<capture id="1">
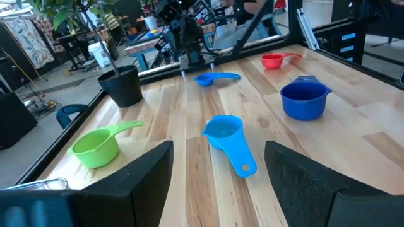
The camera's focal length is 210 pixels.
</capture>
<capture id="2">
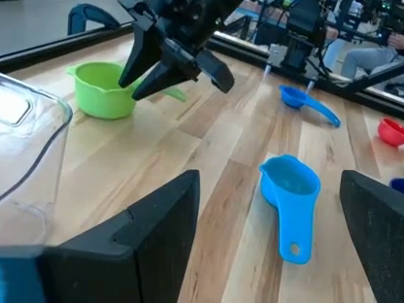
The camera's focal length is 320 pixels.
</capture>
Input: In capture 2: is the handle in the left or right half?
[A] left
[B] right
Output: [B]
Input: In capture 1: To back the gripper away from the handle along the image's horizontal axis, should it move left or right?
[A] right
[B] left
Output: [A]
